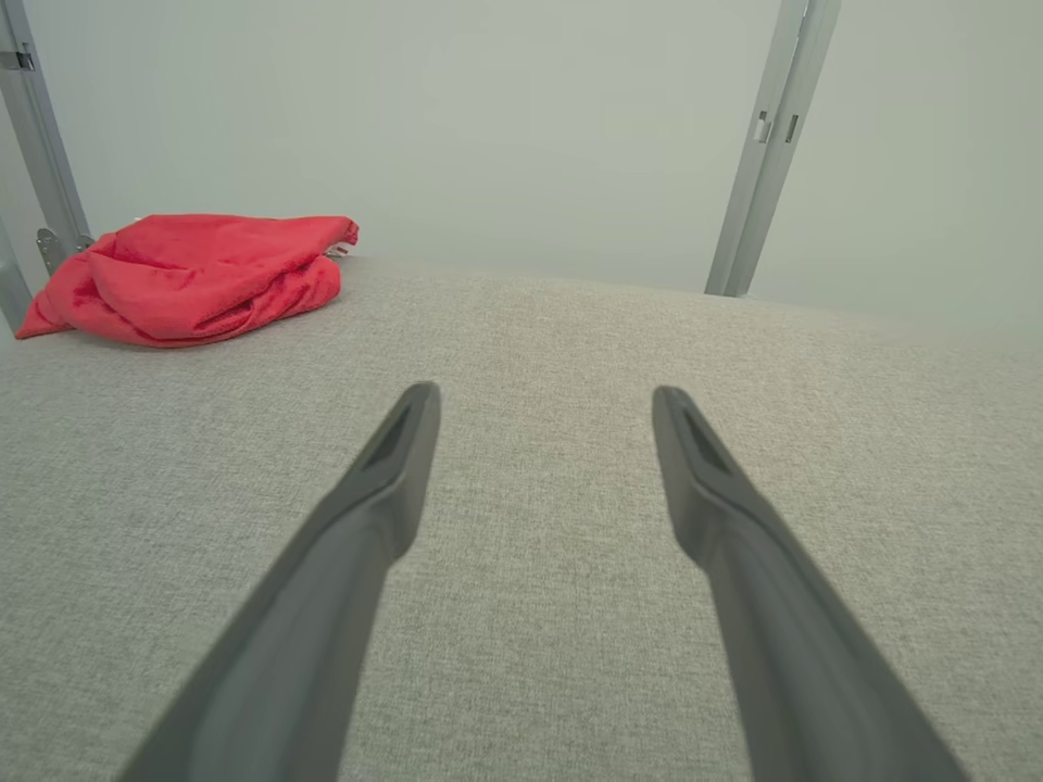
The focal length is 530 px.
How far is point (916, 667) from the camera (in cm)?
19.5
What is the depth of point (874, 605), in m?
0.214
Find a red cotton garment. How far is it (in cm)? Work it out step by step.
Position in the image: (189, 278)
Edges: (49, 280), (339, 280)
Apparent span = 339 − 49 = 290 px
Actual span ≈ 19.0 cm
Distance = focal length × actual span / apparent span = 530 × 19.0 / 290 = 34.7 cm
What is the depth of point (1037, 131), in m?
0.667
